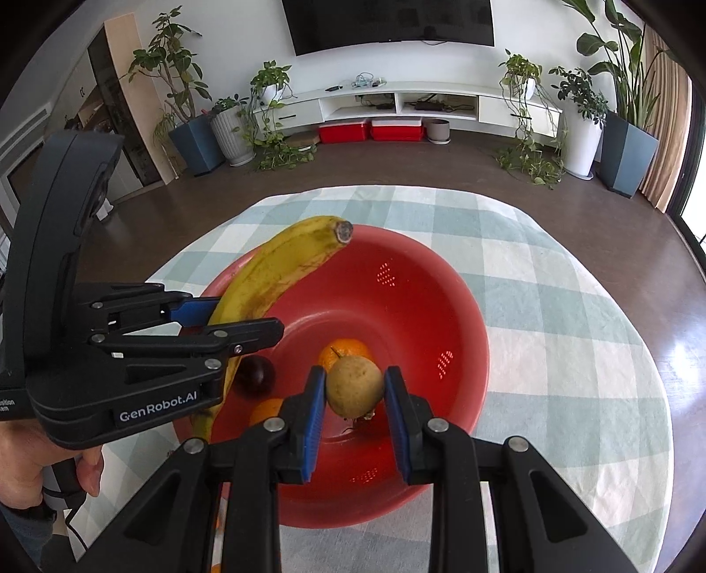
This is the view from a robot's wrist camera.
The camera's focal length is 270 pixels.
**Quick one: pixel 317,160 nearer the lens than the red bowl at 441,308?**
No

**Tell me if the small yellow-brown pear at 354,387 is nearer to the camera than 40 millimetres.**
No

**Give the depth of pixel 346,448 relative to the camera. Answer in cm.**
14.9 centimetres

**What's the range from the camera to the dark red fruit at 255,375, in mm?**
168 millimetres

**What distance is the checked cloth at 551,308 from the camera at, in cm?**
18.4 centimetres

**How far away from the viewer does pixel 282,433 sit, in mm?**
71 millimetres

